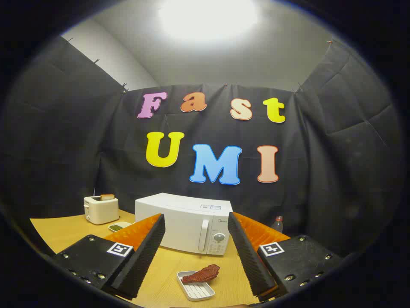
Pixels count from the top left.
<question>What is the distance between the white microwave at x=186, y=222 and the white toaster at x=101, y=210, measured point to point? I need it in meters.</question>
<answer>0.505</answer>
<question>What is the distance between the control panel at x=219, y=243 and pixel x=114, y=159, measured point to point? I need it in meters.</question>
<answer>1.077</answer>
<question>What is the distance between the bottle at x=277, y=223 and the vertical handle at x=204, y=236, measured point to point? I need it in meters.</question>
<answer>0.304</answer>
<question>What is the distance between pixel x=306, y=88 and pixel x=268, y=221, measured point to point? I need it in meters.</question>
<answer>1.311</answer>
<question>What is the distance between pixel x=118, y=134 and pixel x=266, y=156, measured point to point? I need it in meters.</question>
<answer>1.246</answer>
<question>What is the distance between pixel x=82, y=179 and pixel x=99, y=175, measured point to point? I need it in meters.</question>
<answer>0.182</answer>
